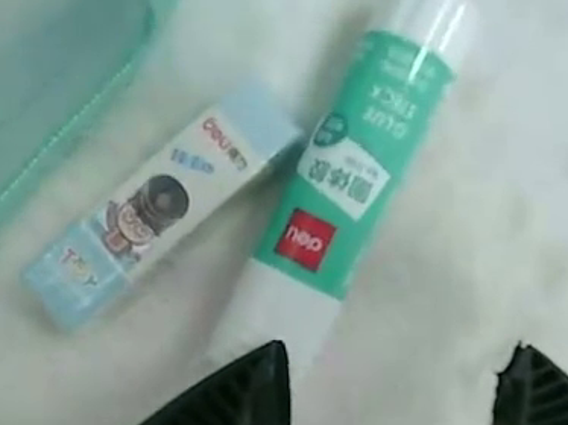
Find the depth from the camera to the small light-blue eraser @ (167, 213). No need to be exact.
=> 147 millimetres
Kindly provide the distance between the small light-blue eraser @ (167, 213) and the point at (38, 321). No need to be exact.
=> 43 millimetres
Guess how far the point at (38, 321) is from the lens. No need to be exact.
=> 161 millimetres
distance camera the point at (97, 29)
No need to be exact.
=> 165 millimetres
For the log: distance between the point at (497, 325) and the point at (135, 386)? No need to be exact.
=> 83 millimetres
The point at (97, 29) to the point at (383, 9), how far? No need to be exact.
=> 66 millimetres
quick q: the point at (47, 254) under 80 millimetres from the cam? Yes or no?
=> No
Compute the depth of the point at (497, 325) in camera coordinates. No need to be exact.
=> 149 millimetres
